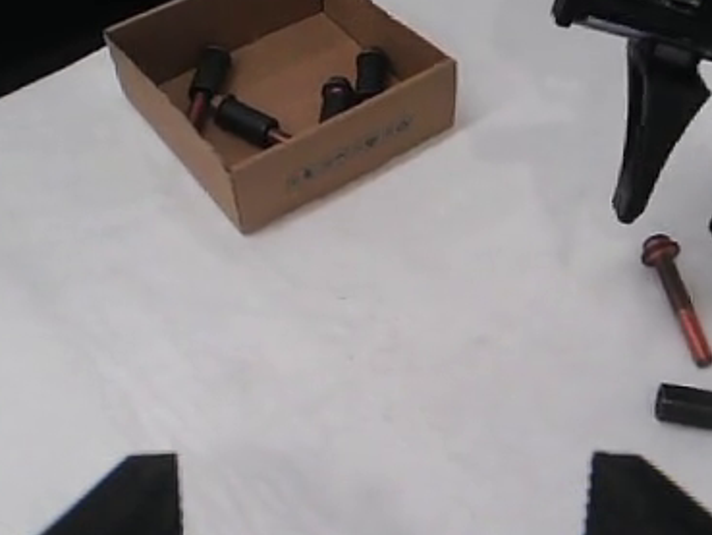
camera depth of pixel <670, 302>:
48.4 centimetres
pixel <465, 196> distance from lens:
54.4 centimetres
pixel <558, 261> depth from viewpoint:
51.2 centimetres
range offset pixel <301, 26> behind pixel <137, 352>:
14.9 centimetres
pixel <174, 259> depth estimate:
52.5 centimetres
